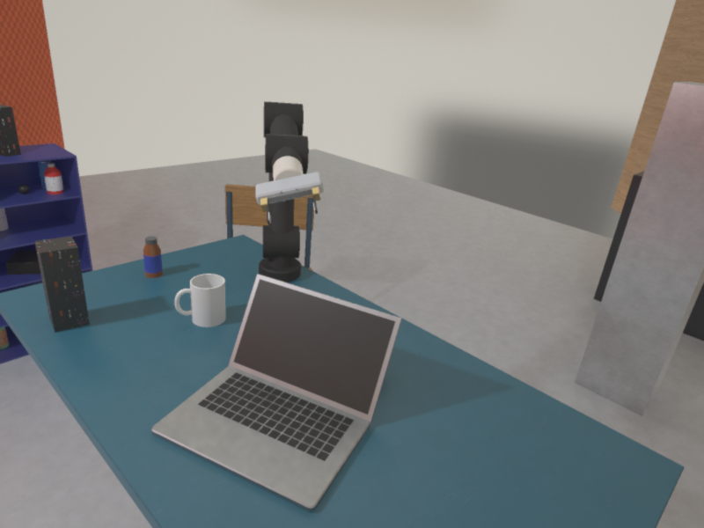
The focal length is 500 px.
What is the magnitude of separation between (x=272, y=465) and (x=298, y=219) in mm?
1691

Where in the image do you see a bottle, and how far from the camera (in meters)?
[152,258], 1.339 meters

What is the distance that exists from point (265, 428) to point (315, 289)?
1.846 ft

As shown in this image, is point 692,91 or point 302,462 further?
point 692,91

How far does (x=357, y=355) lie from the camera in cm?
93.4

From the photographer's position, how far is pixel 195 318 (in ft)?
3.81

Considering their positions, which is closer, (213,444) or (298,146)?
(213,444)

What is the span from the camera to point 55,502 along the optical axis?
1698 mm

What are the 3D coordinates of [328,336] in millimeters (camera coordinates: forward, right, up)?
(960, -45, -139)

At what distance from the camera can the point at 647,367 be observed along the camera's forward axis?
2.31 m

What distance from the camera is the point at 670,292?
7.111 ft

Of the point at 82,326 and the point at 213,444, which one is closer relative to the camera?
the point at 213,444

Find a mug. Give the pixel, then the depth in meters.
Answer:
(205,300), 1.136 meters

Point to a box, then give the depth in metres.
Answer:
(62, 282), 1.064 metres

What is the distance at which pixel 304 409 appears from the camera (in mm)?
919

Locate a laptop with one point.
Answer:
(289,392)

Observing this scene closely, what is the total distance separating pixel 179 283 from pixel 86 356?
0.36 m

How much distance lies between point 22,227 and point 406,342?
212.5 cm

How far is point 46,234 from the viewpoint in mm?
2341

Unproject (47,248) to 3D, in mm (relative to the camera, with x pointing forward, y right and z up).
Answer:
(1035, -632, 32)

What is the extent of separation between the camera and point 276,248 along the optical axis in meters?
1.37
